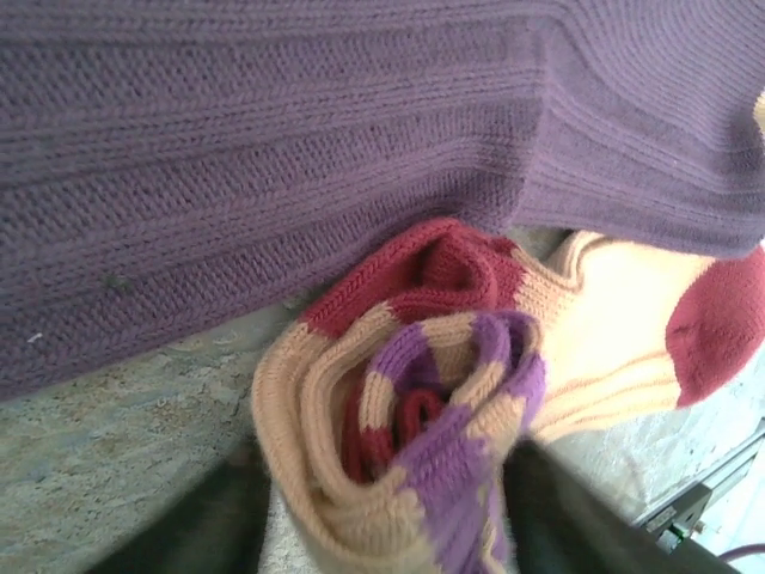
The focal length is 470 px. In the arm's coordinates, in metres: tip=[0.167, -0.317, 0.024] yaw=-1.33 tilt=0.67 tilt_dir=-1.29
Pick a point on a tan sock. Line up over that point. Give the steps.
Tan sock: at (622, 323)
Going straight down, the gripper lands at: (358, 423)
Offset right in the picture ≈ 0.106 m
Offset up in the picture ≈ -0.010 m (as if seen from straight overhead; perspective puts the point's pixel above the landing spot)
Picture right, in the arm's axes = (cos(yaw), sin(yaw)) = (cos(-1.33), sin(-1.33)) = (0.238, -0.971)
Picture up, in the arm's axes = (-sin(yaw), cos(yaw)) = (0.971, 0.238)
Move = offset right × picture right + offset up × picture up = 0.106 × (0.238, -0.971) + (-0.010) × (0.971, 0.238) = (0.016, -0.105) m
Goal = tip + move = (0.167, -0.317) + (0.016, -0.105) = (0.183, -0.422) m
Distance to move = √(0.016² + (-0.105)²) = 0.106 m
Lined up to begin with (within 0.02 m)? 0.106 ≥ 0.02, so no
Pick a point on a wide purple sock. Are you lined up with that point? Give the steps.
Wide purple sock: at (299, 156)
Going straight down, the gripper lands at: (358, 423)
Offset right in the picture ≈ -0.010 m
Offset up in the picture ≈ 0.059 m
Picture right, in the arm's axes = (cos(yaw), sin(yaw)) = (cos(-1.33), sin(-1.33)) = (0.238, -0.971)
Picture up, in the arm's axes = (-sin(yaw), cos(yaw)) = (0.971, 0.238)
Move = offset right × picture right + offset up × picture up = -0.010 × (0.238, -0.971) + 0.059 × (0.971, 0.238) = (0.055, 0.024) m
Goal = tip + move = (0.167, -0.317) + (0.055, 0.024) = (0.222, -0.293) m
Distance to move = √(0.055² + 0.024²) = 0.060 m
Lined up (within 0.02 m)? 0.060 ≥ 0.02, so no
